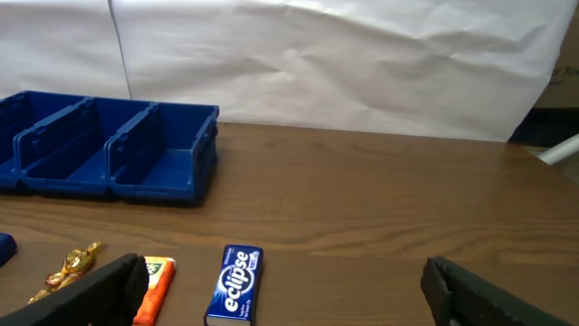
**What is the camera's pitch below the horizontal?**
about 30 degrees

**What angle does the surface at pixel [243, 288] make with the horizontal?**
about 5 degrees

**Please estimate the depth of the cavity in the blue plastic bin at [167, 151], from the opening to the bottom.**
about 8.0 centimetres

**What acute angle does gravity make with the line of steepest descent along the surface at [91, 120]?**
about 2 degrees

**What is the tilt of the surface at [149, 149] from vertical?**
about 2 degrees

